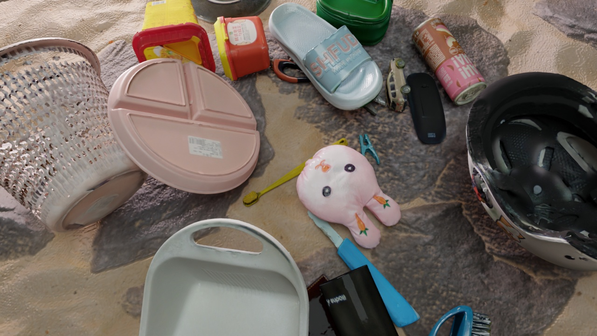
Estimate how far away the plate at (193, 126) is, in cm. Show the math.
Edges: (110, 125), (256, 125)
Real size across the line of sight: about 21.0 cm
Size in the image = 256 - 110 = 146 px
Focal length: about 430 px
Distance = focal length * real size / size in the image = 430 * 21.0 / 146 = 61.8 cm
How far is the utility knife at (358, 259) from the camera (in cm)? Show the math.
Edges: (309, 211), (409, 324)
Real size across the line of sight: about 21.4 cm
Size in the image = sqrt((409 - 309)^2 + (324 - 211)^2) = 151 px
Distance = focal length * real size / size in the image = 430 * 21.4 / 151 = 60.9 cm
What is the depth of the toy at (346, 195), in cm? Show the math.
Edges: (305, 162), (396, 224)
Real size across the line of sight: about 16.1 cm
Size in the image = sqrt((396 - 305)^2 + (224 - 162)^2) = 110 px
Distance = focal length * real size / size in the image = 430 * 16.1 / 110 = 62.9 cm
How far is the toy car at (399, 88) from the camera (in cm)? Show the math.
Edges: (394, 58), (400, 112)
Real size across the line of sight: about 9.0 cm
Size in the image = sqrt((400 - 394)^2 + (112 - 58)^2) = 54 px
Distance = focal length * real size / size in the image = 430 * 9.0 / 54 = 71.7 cm
